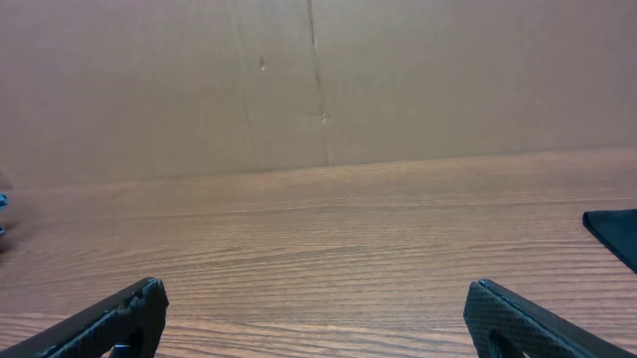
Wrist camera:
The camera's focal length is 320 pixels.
1. Quick one: lateral offset from the jaws to the black fabric near <611, 225>?
334 millimeters right
2. Ignoring left-right and up-down, how far ahead of the fingers along the approach axis is the black fabric near <611, 225>?
roughly 238 millimeters
